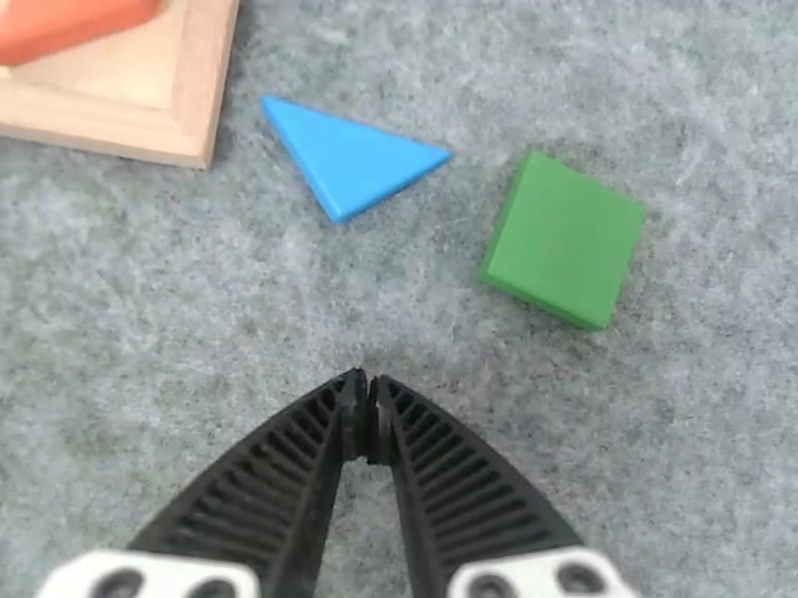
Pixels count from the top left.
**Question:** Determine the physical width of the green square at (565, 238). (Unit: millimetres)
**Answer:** about 36 mm

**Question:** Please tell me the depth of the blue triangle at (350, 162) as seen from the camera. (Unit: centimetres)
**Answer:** about 13.5 cm

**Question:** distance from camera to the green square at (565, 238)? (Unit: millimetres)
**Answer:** about 143 mm

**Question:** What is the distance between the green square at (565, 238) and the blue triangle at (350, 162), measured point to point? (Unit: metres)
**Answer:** about 0.057 m

